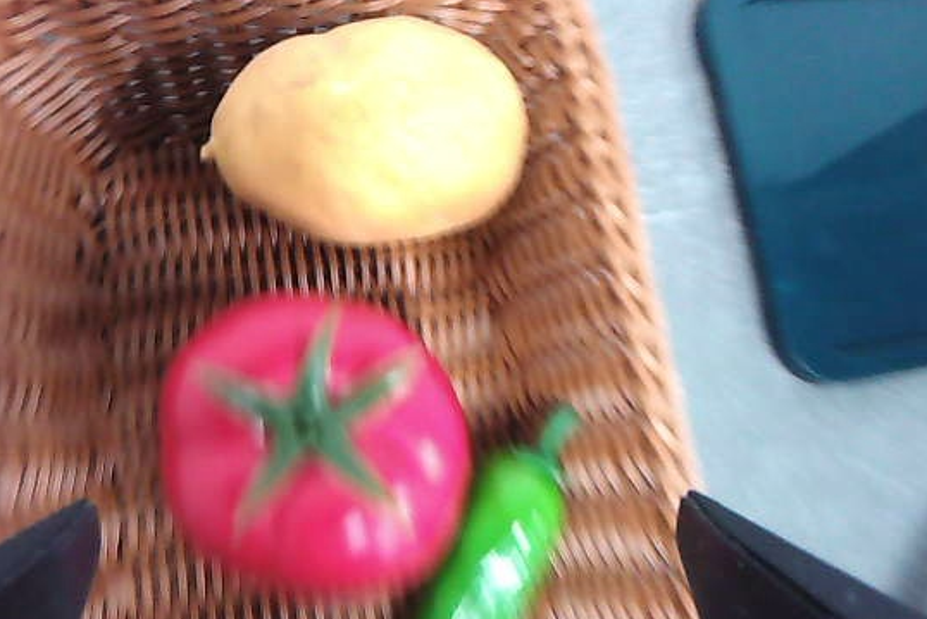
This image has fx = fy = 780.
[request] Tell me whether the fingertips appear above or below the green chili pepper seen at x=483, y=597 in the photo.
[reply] above
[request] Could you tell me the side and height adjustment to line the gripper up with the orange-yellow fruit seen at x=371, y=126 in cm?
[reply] left: 0.7 / up: 4.9
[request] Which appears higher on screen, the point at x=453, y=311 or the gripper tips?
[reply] the point at x=453, y=311
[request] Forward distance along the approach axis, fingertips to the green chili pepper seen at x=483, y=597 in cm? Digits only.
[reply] 7.9
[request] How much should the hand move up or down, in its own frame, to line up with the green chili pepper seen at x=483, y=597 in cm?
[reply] down: 8.0
